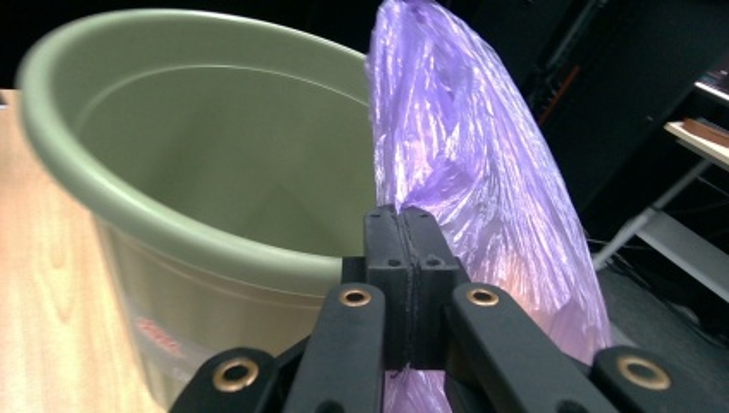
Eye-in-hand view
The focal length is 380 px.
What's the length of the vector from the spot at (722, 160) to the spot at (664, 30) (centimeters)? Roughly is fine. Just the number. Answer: 58
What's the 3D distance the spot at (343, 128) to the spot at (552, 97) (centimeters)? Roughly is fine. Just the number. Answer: 192
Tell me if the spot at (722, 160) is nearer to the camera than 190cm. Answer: yes
